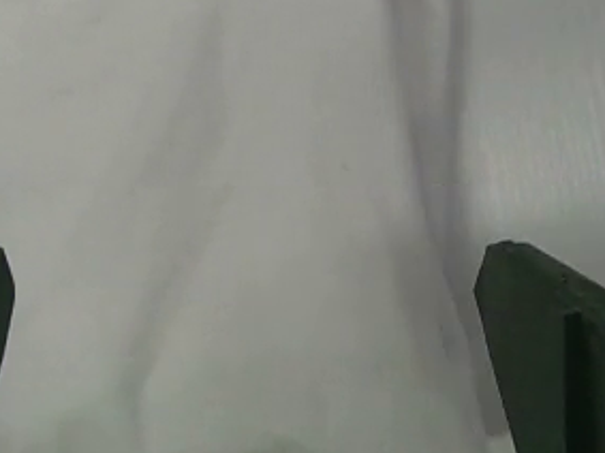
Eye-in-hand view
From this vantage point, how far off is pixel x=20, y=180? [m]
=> 0.331 metres
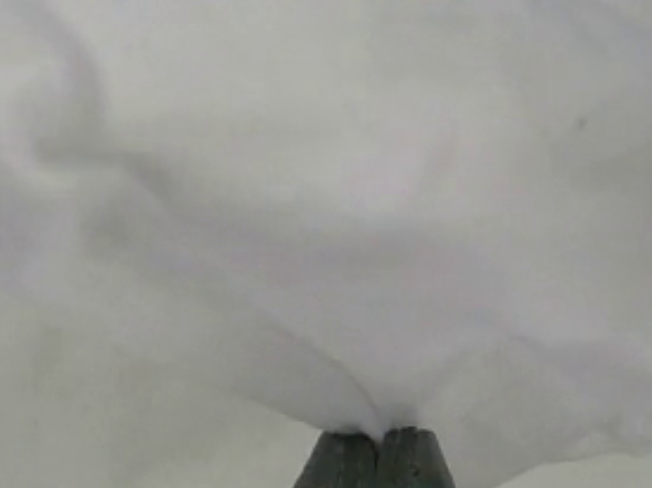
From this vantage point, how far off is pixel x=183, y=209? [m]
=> 0.191 metres
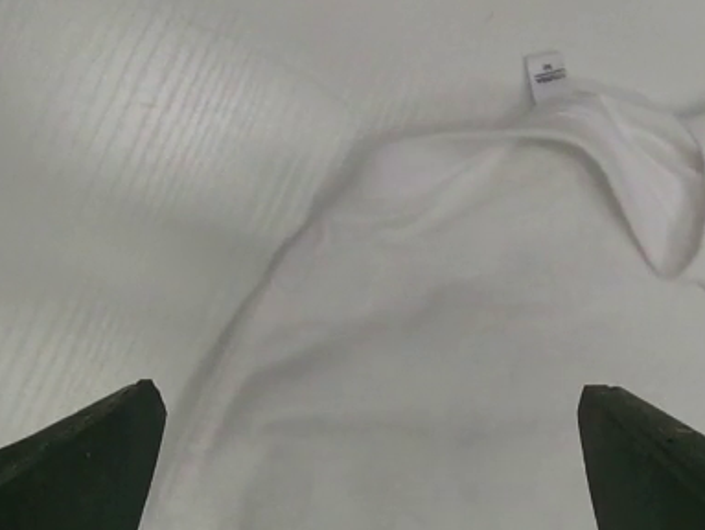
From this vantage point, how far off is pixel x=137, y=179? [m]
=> 0.255 metres
